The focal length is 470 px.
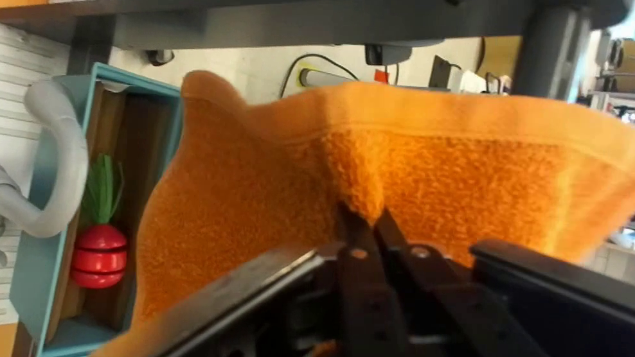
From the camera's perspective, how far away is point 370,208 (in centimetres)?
15.5

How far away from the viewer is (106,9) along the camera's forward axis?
0.312m

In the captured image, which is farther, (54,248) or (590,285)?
(54,248)

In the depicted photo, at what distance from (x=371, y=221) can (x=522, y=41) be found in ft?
0.296

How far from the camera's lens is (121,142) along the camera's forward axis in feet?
1.457

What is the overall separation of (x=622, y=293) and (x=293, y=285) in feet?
0.244

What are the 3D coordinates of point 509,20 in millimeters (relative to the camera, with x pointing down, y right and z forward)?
(-61, 74, 187)

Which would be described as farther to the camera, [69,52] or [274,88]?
[274,88]

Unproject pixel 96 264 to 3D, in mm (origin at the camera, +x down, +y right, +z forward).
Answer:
(75, -191, 397)

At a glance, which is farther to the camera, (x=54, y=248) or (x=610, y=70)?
(x=610, y=70)

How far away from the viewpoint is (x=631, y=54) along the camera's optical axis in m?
1.846

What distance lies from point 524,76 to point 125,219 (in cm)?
37.2

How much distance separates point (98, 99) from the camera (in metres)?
0.385

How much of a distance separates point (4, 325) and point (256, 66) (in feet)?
3.329

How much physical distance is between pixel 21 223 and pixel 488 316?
36.7 cm

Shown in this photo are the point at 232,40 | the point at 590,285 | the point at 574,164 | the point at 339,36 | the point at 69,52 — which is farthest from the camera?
the point at 69,52

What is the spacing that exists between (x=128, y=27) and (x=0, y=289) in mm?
328

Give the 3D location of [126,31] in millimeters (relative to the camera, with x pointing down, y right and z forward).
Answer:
(-111, -144, 350)

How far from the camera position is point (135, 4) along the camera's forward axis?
0.290 meters

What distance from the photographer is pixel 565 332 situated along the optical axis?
10.8 cm

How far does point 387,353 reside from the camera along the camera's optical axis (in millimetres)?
82

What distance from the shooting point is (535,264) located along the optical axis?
121 mm

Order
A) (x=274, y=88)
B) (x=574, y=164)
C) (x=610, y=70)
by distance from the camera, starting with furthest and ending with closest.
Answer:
(x=610, y=70) → (x=274, y=88) → (x=574, y=164)
